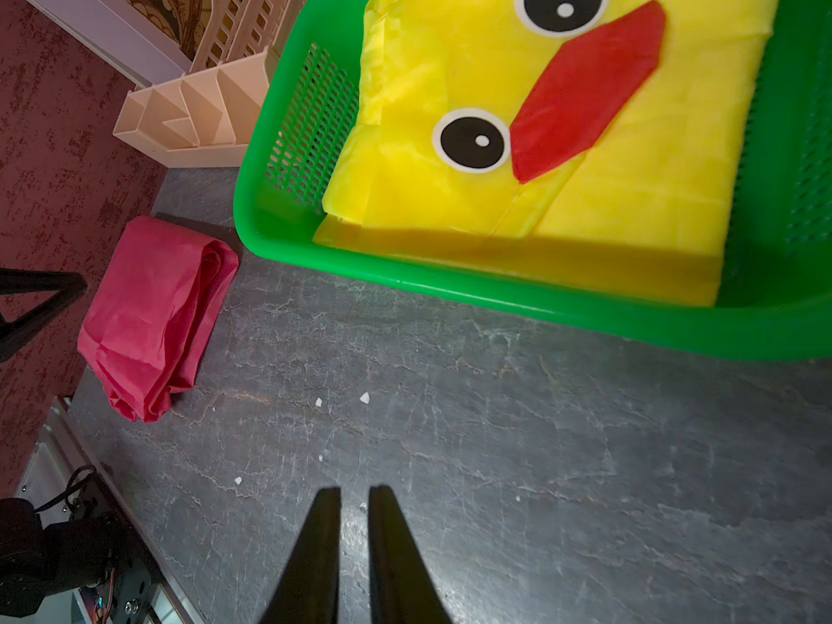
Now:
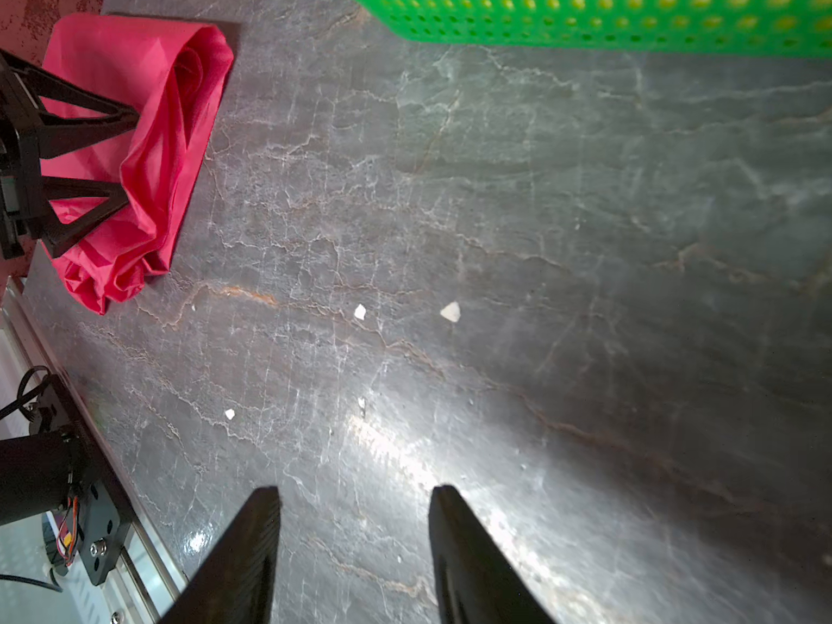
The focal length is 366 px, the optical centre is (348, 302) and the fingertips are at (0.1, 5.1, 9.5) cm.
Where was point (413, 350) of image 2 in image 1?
[347, 422]
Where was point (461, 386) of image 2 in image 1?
[371, 439]
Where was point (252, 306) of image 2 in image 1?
[254, 404]
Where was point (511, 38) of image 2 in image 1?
[380, 257]
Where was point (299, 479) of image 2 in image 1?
[284, 516]
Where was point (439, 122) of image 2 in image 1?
[355, 296]
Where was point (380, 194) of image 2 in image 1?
[327, 334]
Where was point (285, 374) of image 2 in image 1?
[275, 447]
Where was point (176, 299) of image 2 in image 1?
[201, 404]
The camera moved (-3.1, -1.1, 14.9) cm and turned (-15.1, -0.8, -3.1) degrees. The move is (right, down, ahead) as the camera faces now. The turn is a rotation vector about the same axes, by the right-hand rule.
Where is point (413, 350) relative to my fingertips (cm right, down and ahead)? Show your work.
Match in image 1: (347, 422)
Lens distortion: small
With the camera's turn undone = (347, 422) rotated by (15.1, 0.8, 3.1) degrees = (348, 321)
Shift in x = 348 - 413 = -65 px
Pixels from centre = 348 - 348 = 0 px
Depth = (focal length * move right - pixels from centre * move ahead) / shift = (366 * (-3.1) - 0 * 14.9) / (-65) = (-1134.6 - 0) / (-65) = -1134.6 / (-65) = 17.5 cm
Right of the camera: about 3.1 cm
Down from the camera: about 2.1 cm
From the fingertips = (right, down, depth) - fingertips = (3.1, 2.1, 17.5) - (0.1, 5.1, 9.5) = (3.0, -3.0, 8.0) cm
Between the fingers? no
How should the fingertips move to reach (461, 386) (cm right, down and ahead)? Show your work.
Match in image 1: (371, 439)
Lens distortion: small
With the camera's turn undone = (371, 439) rotated by (15.1, 0.8, 3.1) degrees = (370, 338)
Shift in x = 370 - 461 = -91 px
Pixels from centre = 370 - 348 = 22 px
Depth = (focal length * move right - pixels from centre * move ahead) / shift = (366 * (-3.1) - 22 * 14.9) / (-91) = (-1134.6 - 327.8) / (-91) = -1462.4 / (-91) = 16.1 cm
Right of the camera: about 4.9 cm
Down from the camera: about 3.4 cm
From the fingertips = (right, down, depth) - fingertips = (4.9, 3.4, 16.1) - (0.1, 5.1, 9.5) = (4.8, -1.7, 6.6) cm
Between the fingers? no
